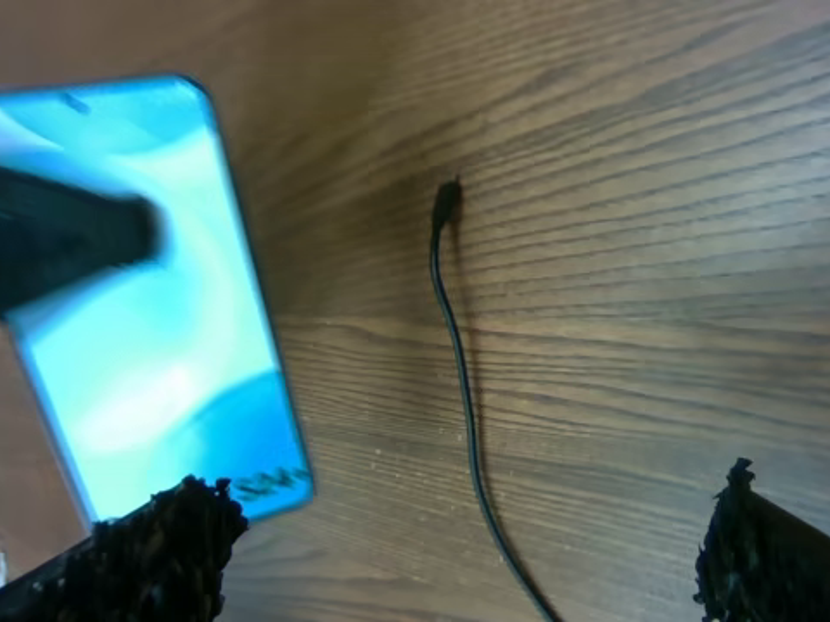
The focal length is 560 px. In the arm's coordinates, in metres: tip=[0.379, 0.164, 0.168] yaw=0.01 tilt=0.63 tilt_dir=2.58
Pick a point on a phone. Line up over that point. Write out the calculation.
Phone: pixel (146, 342)
Where the gripper would land: (687, 352)
Offset right in the image ≈ -0.139 m
Offset up in the image ≈ 0.013 m
Image right, in the arm's axes = (cos(yaw), sin(yaw)) = (cos(0.01), sin(0.01)) = (1.000, 0.010)
Image up, in the arm's axes = (-sin(yaw), cos(yaw)) = (-0.010, 1.000)
Move = offset right * image right + offset up * image up = -0.139 * (1.000, 0.010) + 0.013 * (-0.010, 1.000) = (-0.139, 0.012) m
New position = tip + move = (0.379, 0.164) + (-0.139, 0.012) = (0.240, 0.176) m
Length of the move = sqrt((-0.139)^2 + 0.012^2) = 0.140 m
Lined up to begin with (within 0.02 m)? 0.140 >= 0.02, so no
